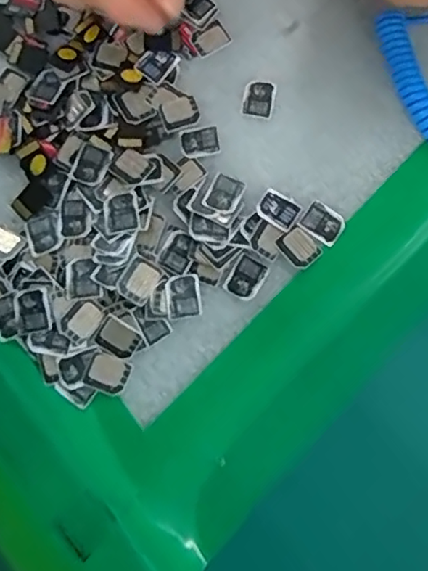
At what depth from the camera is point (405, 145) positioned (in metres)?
0.208

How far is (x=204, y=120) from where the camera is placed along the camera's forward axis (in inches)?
8.52

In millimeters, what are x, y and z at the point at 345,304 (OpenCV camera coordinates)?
(48, 6, 210)

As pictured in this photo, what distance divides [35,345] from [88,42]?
4.59 inches

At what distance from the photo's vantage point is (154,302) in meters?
0.210

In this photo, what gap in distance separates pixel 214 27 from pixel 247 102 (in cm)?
3.6

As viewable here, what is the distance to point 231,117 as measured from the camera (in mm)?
215

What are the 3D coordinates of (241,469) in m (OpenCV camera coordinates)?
(0.010, 0.061, 0.212)

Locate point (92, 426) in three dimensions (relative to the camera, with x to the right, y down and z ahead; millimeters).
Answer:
(-40, 46, 212)

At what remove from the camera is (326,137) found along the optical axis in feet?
0.690

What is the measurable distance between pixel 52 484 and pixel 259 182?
4.77 inches

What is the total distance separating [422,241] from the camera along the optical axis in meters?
0.207

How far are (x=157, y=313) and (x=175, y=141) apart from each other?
2.54 inches

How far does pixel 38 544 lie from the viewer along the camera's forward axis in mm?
199

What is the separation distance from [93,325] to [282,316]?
0.218ft

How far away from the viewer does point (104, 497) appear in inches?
8.14

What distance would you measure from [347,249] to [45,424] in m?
0.119

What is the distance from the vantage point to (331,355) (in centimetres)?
21.2
